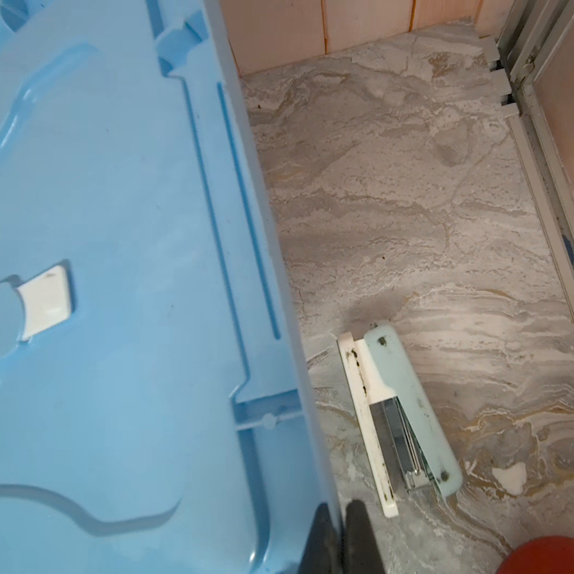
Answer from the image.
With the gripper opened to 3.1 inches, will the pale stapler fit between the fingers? yep
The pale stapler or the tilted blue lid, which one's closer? the tilted blue lid
